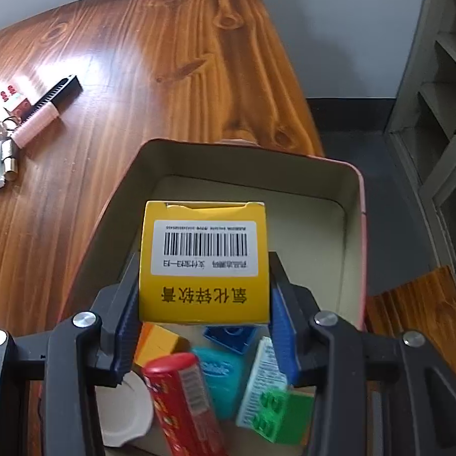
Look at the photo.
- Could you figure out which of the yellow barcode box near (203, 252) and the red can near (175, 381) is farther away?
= red can
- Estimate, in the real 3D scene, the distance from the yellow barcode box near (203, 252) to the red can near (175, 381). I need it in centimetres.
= 8.6
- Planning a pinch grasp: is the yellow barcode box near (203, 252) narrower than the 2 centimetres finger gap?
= No
